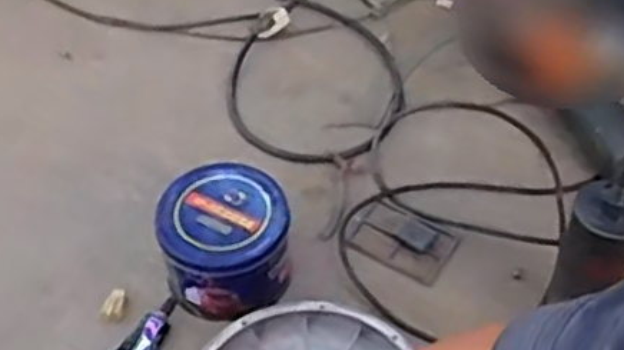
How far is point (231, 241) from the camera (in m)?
0.850
